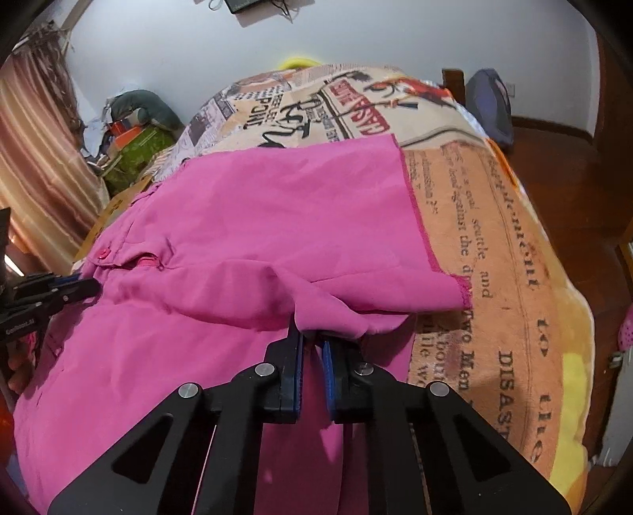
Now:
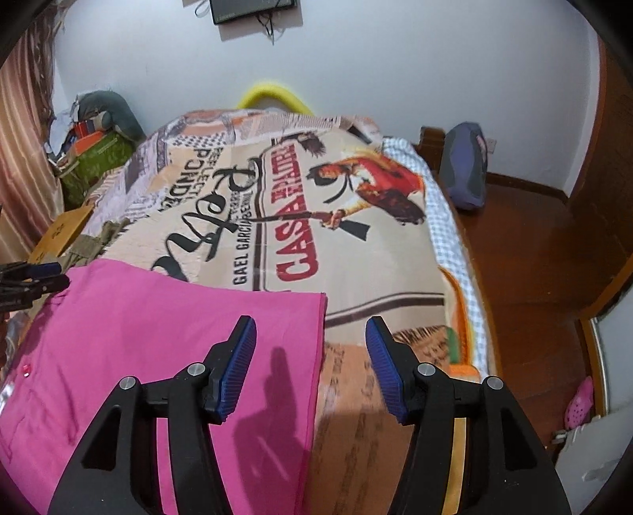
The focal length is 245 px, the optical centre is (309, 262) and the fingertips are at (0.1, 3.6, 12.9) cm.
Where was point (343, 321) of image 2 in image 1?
[417, 142]
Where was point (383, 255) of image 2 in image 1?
[433, 113]
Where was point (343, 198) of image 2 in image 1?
[395, 94]
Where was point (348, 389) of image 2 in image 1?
[435, 163]
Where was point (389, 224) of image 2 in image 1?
[431, 104]
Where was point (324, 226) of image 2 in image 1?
[387, 107]
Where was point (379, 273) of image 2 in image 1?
[433, 120]
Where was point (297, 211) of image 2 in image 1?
[364, 104]
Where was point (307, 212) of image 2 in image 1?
[372, 103]
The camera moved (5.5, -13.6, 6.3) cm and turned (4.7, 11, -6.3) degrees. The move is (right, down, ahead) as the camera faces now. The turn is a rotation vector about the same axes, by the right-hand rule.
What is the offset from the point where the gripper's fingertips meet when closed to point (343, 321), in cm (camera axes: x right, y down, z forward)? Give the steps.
Same point in image 1: (417, 142)
Lens distortion: too large to triangulate
Depth ≈ 17.3 cm
Right of the camera = (x - centre x) × depth / focal length = (343 - 309) × 17.3 / 245 = 2.4 cm
Down from the camera = (y - centre y) × depth / focal length = (321 - 262) × 17.3 / 245 = 4.2 cm
Offset = (right, down, depth) - fingertips = (2.4, 4.2, 17.3) - (0.1, 3.6, 12.9) = (2.3, 0.6, 4.4) cm
Between the fingers? no
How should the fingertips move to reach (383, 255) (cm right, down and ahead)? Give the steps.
Same point in image 1: (433, 113)
Lens distortion: too large to triangulate
Depth ≈ 20.0 cm
Right of the camera ≈ 6.3 cm
Down from the camera ≈ -0.6 cm
Offset = (right, down, depth) - fingertips = (6.3, -0.6, 20.0) - (0.1, 3.6, 12.9) = (6.2, -4.2, 7.1) cm
Between the fingers? no
